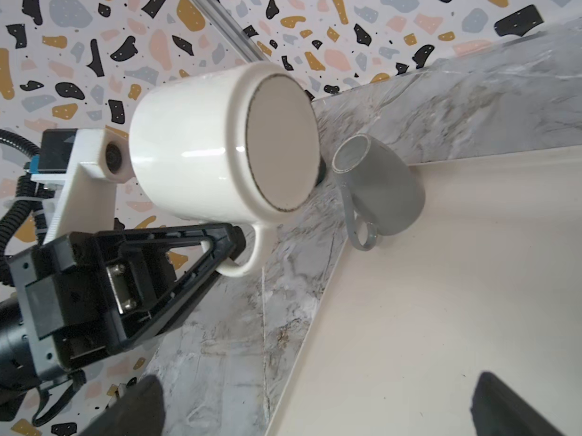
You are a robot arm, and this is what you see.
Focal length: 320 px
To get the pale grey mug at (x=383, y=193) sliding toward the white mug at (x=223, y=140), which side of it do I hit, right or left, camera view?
right
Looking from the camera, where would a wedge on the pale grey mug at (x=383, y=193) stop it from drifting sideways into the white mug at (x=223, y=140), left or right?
left
